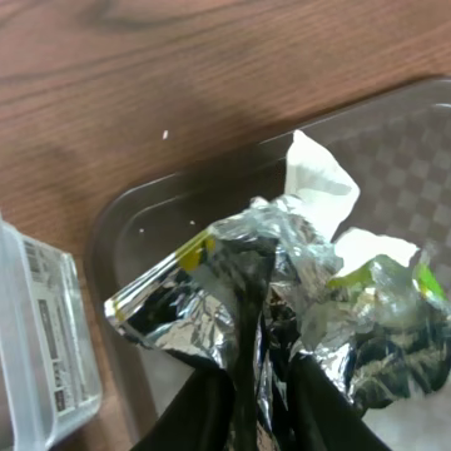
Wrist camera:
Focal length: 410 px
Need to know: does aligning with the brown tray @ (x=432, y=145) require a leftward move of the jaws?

No

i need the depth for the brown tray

0.279 m

